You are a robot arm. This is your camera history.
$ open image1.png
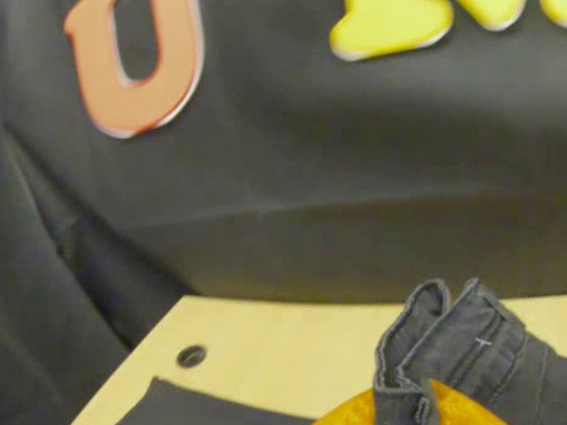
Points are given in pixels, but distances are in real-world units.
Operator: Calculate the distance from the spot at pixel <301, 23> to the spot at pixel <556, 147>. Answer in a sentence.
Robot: I get 0.301 m.
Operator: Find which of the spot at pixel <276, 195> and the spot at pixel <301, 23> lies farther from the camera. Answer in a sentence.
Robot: That would be the spot at pixel <276, 195>.
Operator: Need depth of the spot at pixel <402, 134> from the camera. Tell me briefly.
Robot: Looks like 0.384 m.
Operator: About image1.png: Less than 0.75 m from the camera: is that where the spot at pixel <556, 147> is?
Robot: yes
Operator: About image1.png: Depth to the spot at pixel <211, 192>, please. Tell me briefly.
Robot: 0.566 m, roughly.
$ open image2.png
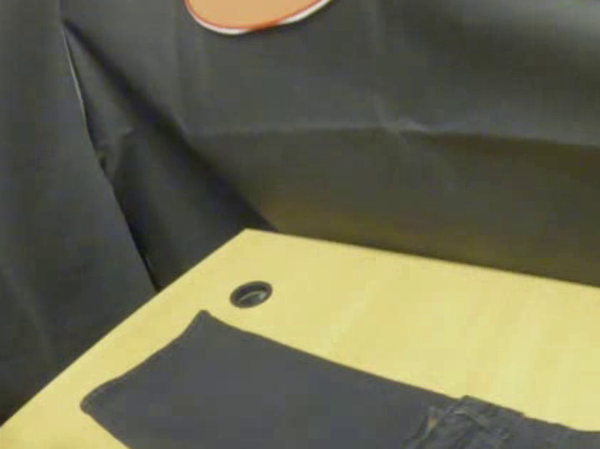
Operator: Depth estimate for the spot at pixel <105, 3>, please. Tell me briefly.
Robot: About 0.720 m from the camera.
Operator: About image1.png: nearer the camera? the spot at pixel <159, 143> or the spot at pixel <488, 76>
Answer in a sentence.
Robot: The spot at pixel <488, 76> is nearer the lens.
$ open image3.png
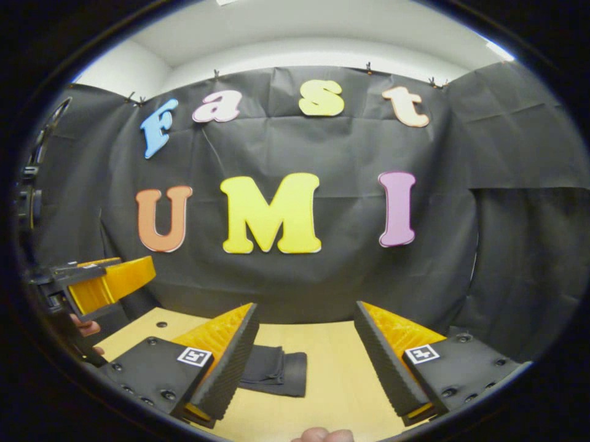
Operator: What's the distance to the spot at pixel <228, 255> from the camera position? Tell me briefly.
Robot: 0.747 m from the camera.
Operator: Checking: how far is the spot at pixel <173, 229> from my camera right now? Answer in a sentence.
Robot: I'd say 0.771 m.
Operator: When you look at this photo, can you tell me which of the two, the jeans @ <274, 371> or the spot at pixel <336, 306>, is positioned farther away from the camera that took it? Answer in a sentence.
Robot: The spot at pixel <336, 306> is deeper.
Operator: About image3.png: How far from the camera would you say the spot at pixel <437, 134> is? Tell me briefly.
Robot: About 0.661 m from the camera.
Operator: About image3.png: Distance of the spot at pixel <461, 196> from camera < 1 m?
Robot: yes
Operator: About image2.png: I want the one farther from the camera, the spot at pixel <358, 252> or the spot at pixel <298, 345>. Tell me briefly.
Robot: Looks like the spot at pixel <358, 252>.
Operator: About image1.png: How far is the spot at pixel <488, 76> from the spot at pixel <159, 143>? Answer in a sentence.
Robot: It's about 0.454 m.
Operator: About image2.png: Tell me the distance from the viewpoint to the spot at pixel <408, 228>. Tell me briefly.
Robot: Approximately 0.585 m.
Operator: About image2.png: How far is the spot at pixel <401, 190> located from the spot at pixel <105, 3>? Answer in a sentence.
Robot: It comes to 0.691 m.
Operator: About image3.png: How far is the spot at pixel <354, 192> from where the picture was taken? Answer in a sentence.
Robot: It's about 0.720 m away.
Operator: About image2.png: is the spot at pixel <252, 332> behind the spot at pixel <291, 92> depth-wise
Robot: no
